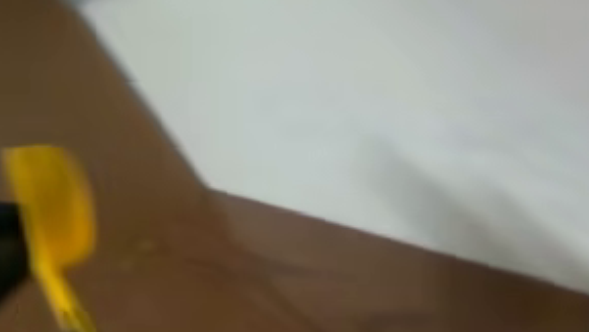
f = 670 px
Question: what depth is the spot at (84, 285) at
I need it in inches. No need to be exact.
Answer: 39 in, roughly.

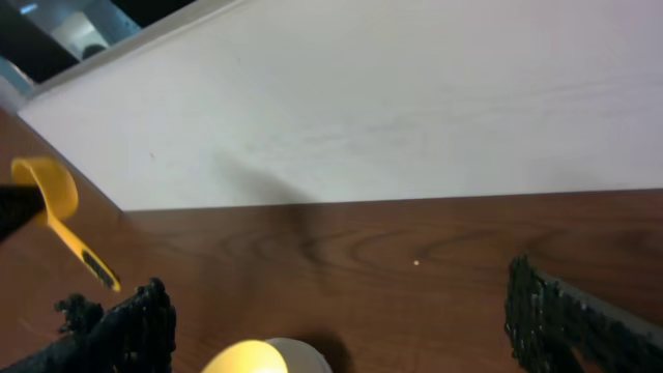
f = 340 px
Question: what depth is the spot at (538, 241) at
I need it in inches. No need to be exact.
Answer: 16 in, roughly.

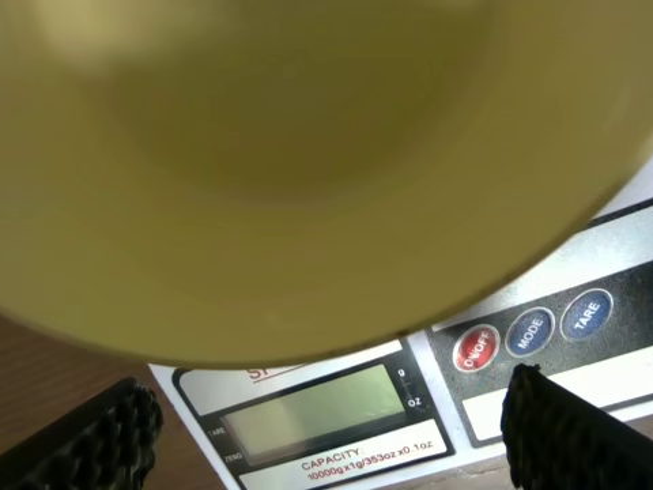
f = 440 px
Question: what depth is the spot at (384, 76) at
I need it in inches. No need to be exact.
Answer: 4 in, roughly.

